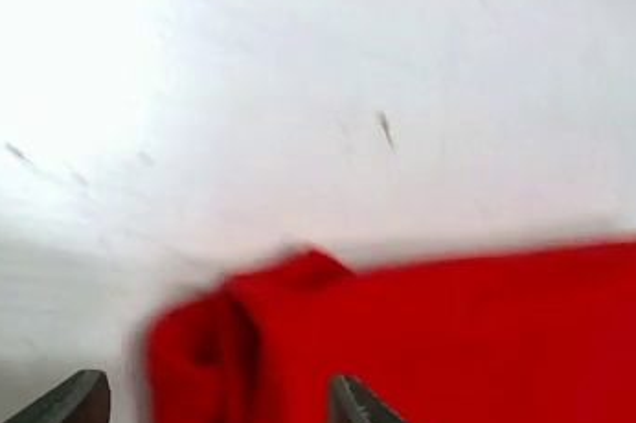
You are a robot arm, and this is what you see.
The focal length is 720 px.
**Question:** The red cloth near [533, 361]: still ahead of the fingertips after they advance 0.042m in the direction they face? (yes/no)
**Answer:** Yes

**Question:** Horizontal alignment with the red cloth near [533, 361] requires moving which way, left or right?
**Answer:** right

